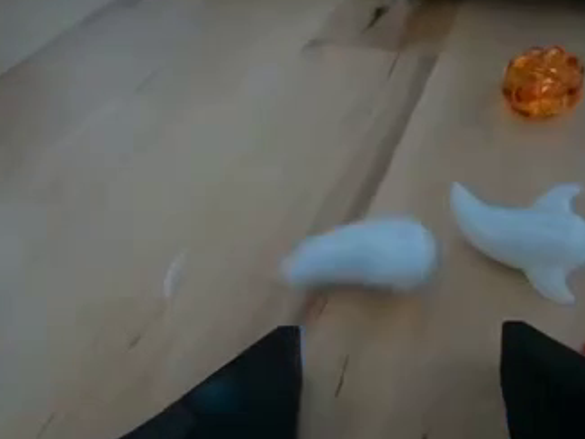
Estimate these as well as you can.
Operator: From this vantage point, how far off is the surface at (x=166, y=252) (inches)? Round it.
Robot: The surface at (x=166, y=252) sits about 5 in away.
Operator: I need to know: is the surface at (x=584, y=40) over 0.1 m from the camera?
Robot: yep
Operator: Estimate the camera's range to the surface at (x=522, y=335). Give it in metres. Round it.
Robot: Approximately 0.10 m.
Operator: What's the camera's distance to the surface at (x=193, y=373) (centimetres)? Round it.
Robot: I'd estimate 11 cm.
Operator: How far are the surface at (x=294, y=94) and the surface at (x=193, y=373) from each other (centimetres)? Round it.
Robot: 10 cm
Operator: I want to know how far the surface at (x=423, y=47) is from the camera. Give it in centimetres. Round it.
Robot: Depth: 20 cm.
